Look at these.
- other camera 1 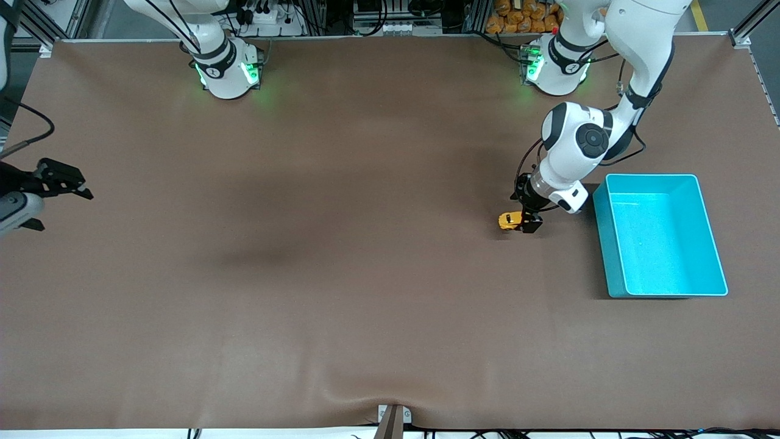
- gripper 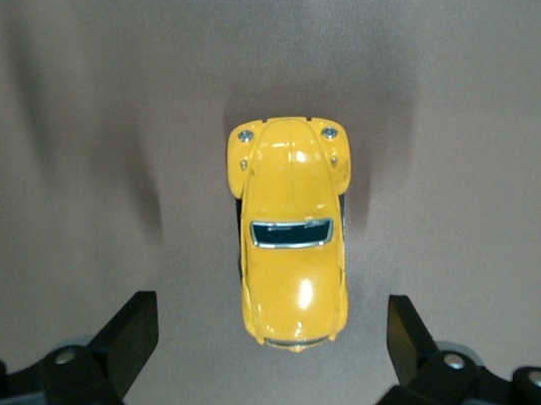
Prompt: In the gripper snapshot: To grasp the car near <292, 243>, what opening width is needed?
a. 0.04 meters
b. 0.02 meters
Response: a

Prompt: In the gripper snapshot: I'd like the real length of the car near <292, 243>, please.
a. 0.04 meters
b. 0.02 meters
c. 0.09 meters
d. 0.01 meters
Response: c

